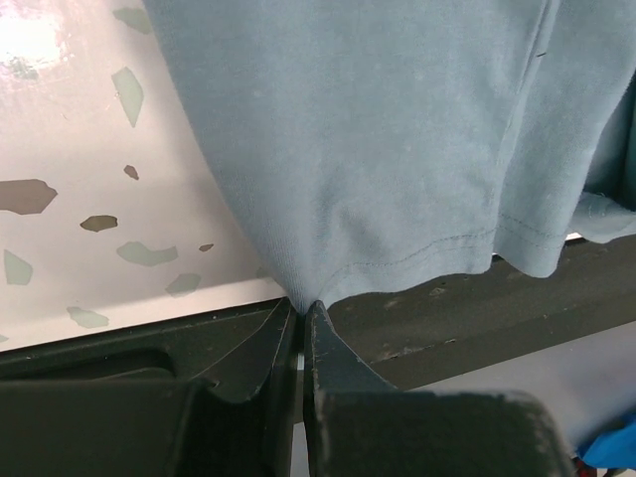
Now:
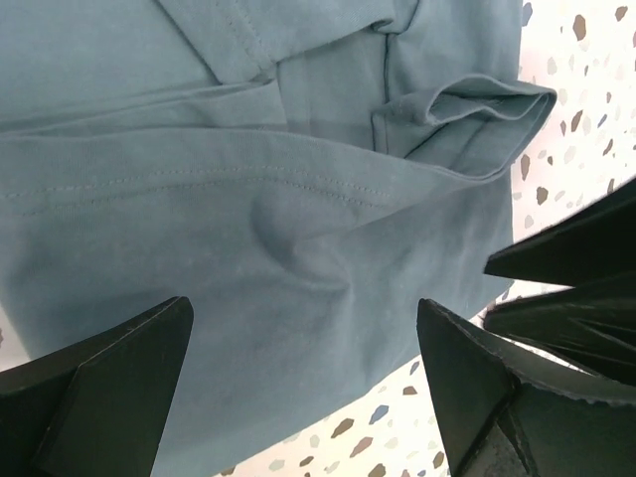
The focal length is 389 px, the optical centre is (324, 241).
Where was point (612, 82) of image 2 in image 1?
out of view
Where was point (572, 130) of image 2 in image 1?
out of view
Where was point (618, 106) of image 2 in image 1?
out of view
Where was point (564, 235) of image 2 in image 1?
moved
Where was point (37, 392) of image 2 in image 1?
on the gripper
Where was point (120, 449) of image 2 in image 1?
on the gripper
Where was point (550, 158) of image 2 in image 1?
out of view
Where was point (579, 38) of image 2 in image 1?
out of view
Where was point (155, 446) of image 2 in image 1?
on the gripper
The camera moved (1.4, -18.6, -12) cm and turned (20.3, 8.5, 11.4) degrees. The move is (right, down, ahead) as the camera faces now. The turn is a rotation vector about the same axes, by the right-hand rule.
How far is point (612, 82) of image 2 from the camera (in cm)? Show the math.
Same point in image 1: out of view, so can't triangulate
Depth ≈ 33.6 cm
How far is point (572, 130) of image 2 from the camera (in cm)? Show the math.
Same point in image 1: out of view, so can't triangulate
Depth ≈ 32.2 cm
